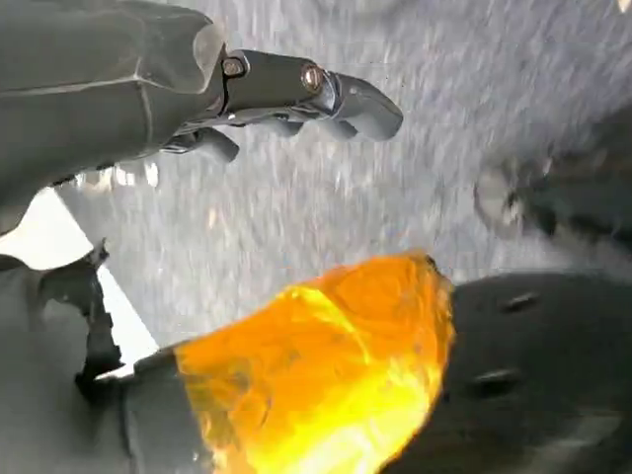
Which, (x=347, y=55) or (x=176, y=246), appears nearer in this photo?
(x=347, y=55)

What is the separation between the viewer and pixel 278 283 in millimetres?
915

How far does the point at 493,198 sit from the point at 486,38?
211 mm

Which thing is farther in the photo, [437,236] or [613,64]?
[437,236]

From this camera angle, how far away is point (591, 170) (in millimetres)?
545

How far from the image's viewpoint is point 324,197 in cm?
76.9

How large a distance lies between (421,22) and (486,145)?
0.621 ft

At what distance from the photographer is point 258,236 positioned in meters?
0.89

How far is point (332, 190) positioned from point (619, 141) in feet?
1.34

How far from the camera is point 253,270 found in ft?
3.07

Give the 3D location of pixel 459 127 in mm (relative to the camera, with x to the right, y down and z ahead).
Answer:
(201, -153, 607)

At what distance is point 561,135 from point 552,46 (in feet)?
0.35

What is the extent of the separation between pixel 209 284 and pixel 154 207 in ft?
0.76

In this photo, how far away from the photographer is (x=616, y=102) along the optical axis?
1.676 ft

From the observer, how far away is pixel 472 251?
670 millimetres

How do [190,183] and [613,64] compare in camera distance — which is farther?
[190,183]

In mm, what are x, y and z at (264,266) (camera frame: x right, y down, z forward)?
(-114, 63, 915)

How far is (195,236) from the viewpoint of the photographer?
0.99 metres

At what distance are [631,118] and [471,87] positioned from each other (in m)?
0.18

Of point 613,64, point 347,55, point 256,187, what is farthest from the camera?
point 256,187

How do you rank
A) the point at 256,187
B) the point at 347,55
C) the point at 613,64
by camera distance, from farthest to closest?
the point at 256,187, the point at 347,55, the point at 613,64

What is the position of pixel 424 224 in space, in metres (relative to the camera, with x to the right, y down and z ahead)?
(0.172, -0.020, 0.694)

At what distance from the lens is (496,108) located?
57.4 centimetres
